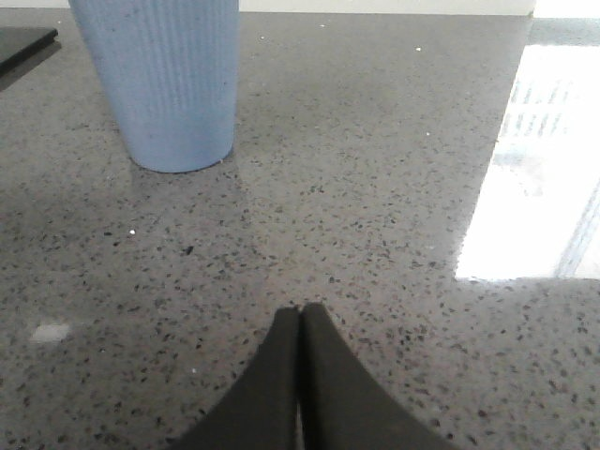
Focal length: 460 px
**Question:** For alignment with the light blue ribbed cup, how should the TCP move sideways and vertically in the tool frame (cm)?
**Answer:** left by 5.7 centimeters / up by 6.5 centimeters

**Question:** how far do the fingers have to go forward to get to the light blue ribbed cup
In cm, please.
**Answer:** 10.8 centimeters

